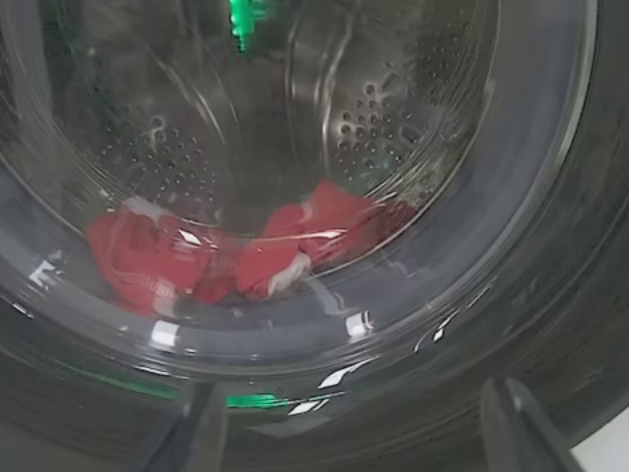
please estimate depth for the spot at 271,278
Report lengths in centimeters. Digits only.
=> 39.4
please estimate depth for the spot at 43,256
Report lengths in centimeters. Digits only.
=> 35.0
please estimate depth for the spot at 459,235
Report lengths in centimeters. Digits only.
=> 35.8
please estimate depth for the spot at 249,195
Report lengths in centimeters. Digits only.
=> 39.8
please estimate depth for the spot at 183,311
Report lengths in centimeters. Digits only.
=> 37.2
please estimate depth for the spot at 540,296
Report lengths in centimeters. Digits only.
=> 31.4
